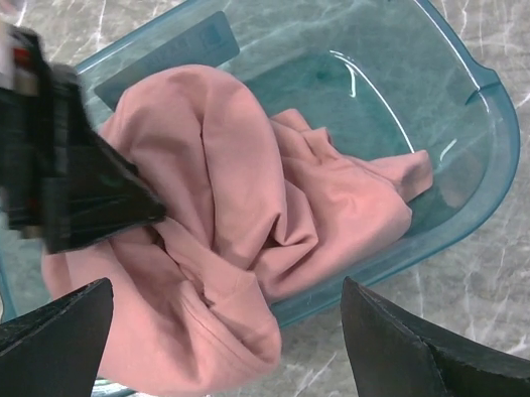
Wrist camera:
Operator: is the cloth at (274, 212) left of the jaws
Answer yes or no.
Robot: No.
Operator: Am I to the right of the teal plastic bin at (377, 71), meaning I should slide left? Answer yes or no.
Robot: No.
Operator: How far ahead of the fingertips is the cloth at (274, 212), measured along the gripper's pointing direction?
Robot: 92 mm.
